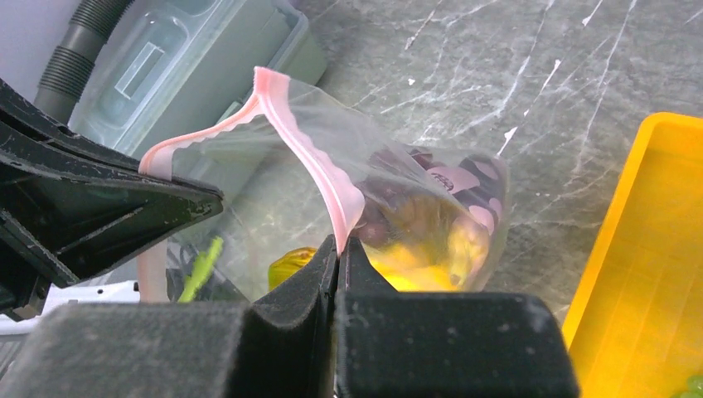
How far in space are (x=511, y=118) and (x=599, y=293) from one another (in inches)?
9.53

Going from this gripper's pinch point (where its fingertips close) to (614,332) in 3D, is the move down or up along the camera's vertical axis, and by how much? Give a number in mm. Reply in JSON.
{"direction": "down", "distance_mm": 125}

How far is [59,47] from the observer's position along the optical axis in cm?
48.2

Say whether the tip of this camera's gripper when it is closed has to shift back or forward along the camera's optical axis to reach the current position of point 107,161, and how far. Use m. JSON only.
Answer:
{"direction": "forward", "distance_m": 0.028}

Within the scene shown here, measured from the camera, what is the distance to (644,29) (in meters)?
0.462

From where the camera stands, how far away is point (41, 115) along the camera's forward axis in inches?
6.64

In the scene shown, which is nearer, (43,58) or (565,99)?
(565,99)

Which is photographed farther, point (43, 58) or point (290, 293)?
point (43, 58)

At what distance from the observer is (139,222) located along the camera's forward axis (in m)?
0.191

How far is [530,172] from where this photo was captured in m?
0.464

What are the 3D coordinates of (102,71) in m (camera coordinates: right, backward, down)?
(-0.367, -0.511, -0.180)

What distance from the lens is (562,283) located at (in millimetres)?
414

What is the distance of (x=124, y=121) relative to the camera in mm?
477

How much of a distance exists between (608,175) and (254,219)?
51.5cm

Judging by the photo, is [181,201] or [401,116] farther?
[401,116]

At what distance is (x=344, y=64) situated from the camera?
63.5 cm

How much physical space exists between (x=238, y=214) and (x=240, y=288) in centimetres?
12.7

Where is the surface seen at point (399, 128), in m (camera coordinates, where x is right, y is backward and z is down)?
(0.065, -0.555, -0.105)

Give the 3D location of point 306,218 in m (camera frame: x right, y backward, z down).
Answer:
(-0.082, -0.570, 0.033)

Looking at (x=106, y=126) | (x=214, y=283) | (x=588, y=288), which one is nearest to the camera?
(x=588, y=288)

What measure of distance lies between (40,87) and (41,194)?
445mm

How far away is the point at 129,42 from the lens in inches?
20.16

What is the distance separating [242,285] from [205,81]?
0.314 m

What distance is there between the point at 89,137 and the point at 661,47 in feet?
2.472

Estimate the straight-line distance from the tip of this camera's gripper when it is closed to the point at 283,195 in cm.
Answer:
46.7

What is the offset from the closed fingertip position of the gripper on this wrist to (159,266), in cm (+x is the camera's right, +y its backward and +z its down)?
(-11.3, -6.5, 2.3)

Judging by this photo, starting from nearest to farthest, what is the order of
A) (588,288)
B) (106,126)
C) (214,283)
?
1. (588,288)
2. (106,126)
3. (214,283)
